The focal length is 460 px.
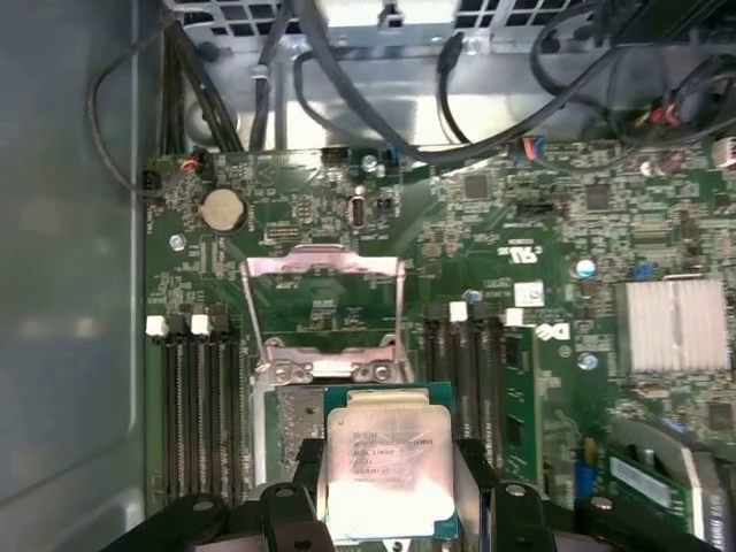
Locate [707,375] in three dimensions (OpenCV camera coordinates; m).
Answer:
(0.162, 0.045, 0.213)

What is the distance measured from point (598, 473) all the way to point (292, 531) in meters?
0.157

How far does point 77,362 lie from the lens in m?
0.173

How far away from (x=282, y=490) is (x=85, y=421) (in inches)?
4.33

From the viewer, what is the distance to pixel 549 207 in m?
0.211

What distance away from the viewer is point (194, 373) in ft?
0.702

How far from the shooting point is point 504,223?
21.9cm

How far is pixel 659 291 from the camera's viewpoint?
0.683 ft

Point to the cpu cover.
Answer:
[326,255]

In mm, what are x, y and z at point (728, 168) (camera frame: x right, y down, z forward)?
(176, -55, 219)

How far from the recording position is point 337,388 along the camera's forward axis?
16.0 cm

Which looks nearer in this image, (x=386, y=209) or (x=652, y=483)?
(x=652, y=483)

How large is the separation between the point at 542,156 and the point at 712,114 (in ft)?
0.303

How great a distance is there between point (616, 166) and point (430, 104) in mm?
97

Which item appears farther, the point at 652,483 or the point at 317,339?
the point at 317,339

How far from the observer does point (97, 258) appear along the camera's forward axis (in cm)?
18.8

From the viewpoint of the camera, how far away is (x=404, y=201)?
22.1cm

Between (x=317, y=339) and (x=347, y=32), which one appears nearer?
(x=347, y=32)
